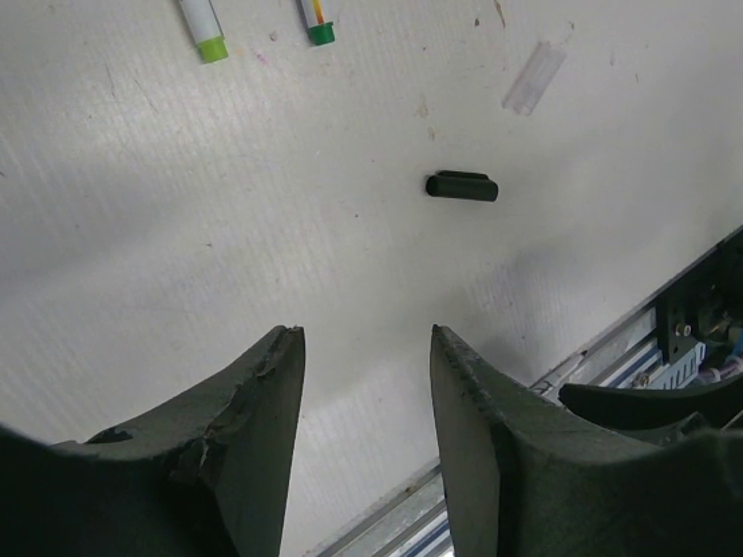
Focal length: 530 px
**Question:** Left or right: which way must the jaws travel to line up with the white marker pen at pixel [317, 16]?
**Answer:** Pretty sure it's left.

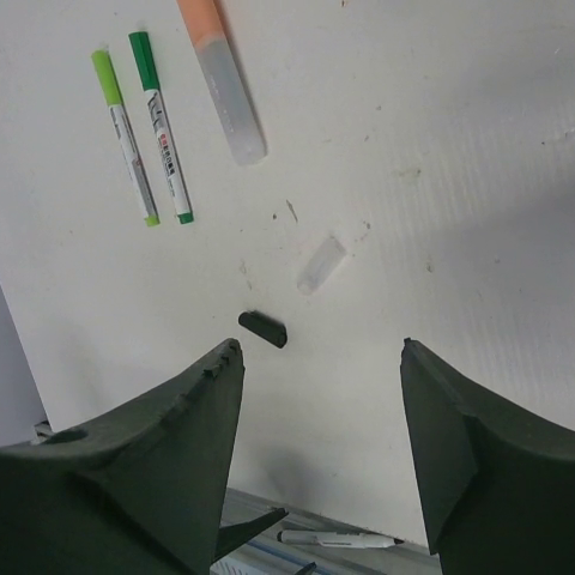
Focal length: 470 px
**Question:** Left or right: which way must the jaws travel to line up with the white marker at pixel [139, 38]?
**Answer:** Pretty sure it's left.

